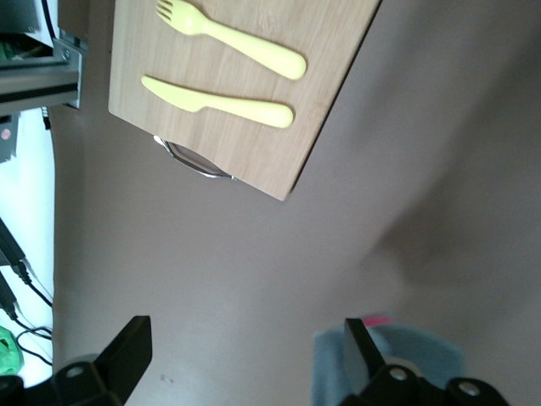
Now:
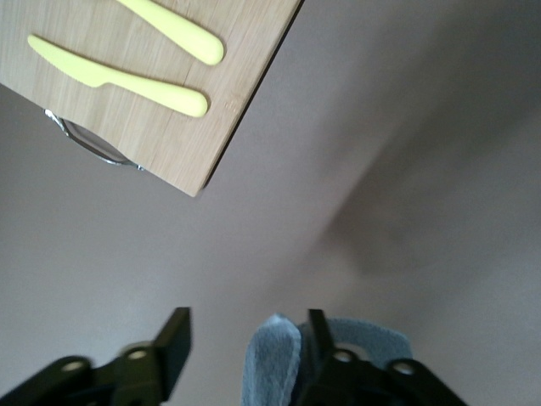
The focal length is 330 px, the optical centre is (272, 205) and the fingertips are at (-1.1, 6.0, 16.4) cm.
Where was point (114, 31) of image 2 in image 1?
[209, 61]
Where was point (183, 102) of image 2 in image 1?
[271, 115]
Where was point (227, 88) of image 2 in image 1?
[310, 98]
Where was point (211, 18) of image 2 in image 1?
[293, 37]
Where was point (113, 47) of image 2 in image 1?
[208, 75]
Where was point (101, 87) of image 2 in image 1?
[199, 111]
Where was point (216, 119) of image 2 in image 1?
[300, 127]
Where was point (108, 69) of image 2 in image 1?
[205, 95]
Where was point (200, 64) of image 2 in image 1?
[285, 80]
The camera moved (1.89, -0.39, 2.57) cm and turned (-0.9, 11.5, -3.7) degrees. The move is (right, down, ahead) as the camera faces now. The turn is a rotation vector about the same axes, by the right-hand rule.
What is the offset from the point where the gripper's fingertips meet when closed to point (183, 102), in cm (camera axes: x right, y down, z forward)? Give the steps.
Match in image 1: (271, 115)
Lens distortion: small
Corrected for the turn = (271, 115) rotated by (0.9, -11.5, 3.7) degrees = (210, 106)
Shift in x = 210 − 183 = 27 px
Pixels from centre = 210 − 272 = -62 px
Depth = (focal length × move right − pixels from centre × move ahead) ÷ shift = (330 × 1.89 − (-62) × 2.57) ÷ 27 = (623.7 − (-159.34)) ÷ 27 = 783.04 ÷ 27 = 29.0 cm
Right of the camera = (x − centre x) × depth ÷ focal length = (183 − 272) × 29.0 ÷ 330 = -7.8 cm
Down from the camera = (y − centre y) × depth ÷ focal length = (102 − 205) × 29.0 ÷ 330 = -9.1 cm
From the fingertips = (right, down, depth) − fingertips = (-7.8, -9.1, 29.0) − (-1.1, 6.0, 16.4) = (-6.7, -15.1, 12.6) cm
Between the fingers? no
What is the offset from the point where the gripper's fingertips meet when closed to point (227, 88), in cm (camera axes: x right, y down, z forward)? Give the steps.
Match in image 1: (310, 98)
Lens distortion: small
Corrected for the turn = (310, 98) rotated by (0.9, -11.5, 3.7) degrees = (251, 93)
Shift in x = 251 − 227 = 24 px
Pixels from centre = 251 − 272 = -21 px
Depth = (focal length × move right − pixels from centre × move ahead) ÷ shift = (330 × 1.89 − (-21) × 2.57) ÷ 24 = (623.7 − (-53.97)) ÷ 24 = 677.67 ÷ 24 = 28.2 cm
Right of the camera = (x − centre x) × depth ÷ focal length = (227 − 272) × 28.2 ÷ 330 = -3.8 cm
Down from the camera = (y − centre y) × depth ÷ focal length = (88 − 205) × 28.2 ÷ 330 = -10.0 cm
From the fingertips = (right, down, depth) − fingertips = (-3.8, -10.0, 28.2) − (-1.1, 6.0, 16.4) = (-2.7, -16.0, 11.8) cm
Between the fingers? no
